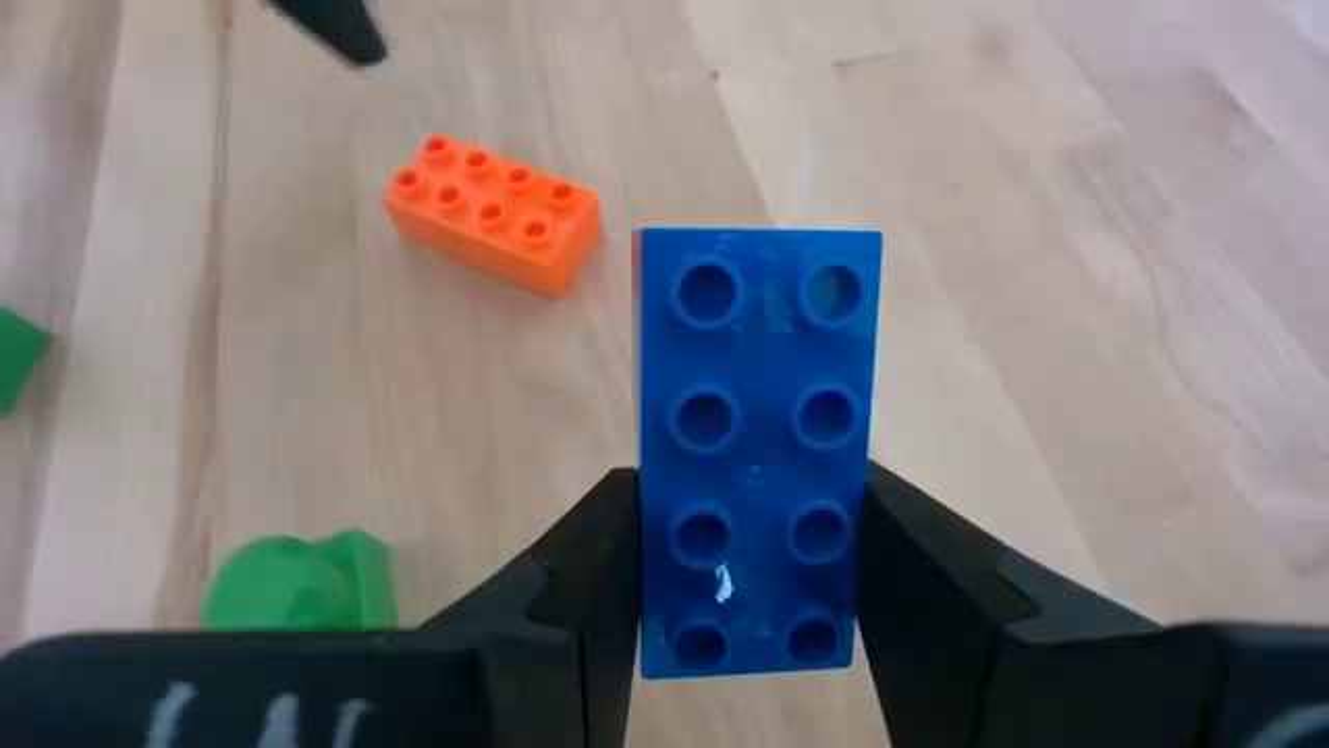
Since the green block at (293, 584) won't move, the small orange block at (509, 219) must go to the left in the image to meet it.
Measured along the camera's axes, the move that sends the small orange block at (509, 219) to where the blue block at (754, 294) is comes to 5.9cm right, 3.8cm down and 11.9cm back.
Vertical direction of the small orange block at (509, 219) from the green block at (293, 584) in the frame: up
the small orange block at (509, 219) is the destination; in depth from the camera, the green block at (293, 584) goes farther
